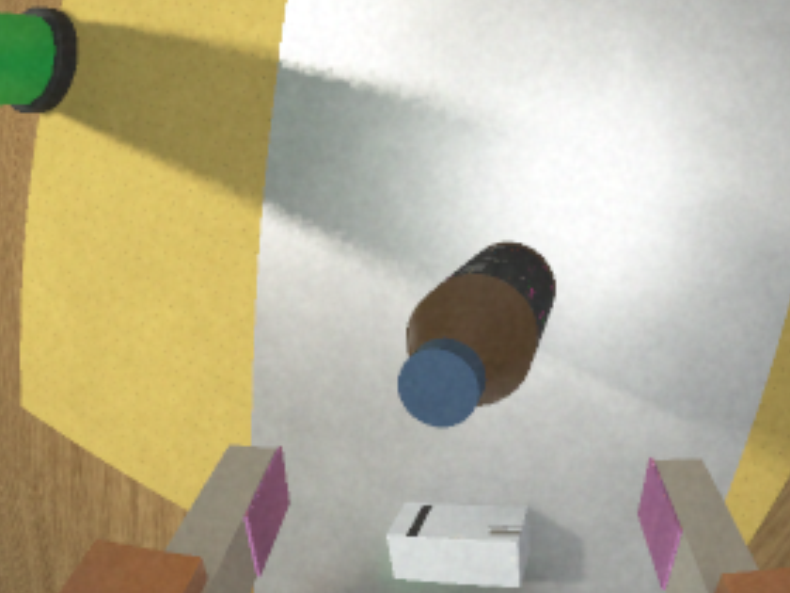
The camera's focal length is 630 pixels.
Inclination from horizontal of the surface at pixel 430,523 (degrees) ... 89
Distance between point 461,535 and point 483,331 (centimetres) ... 19.9
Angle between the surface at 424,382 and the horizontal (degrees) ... 0
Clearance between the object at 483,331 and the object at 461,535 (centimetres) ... 12.4
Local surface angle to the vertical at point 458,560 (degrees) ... 90
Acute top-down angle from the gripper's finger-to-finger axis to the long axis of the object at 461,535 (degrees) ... 7
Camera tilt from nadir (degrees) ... 23
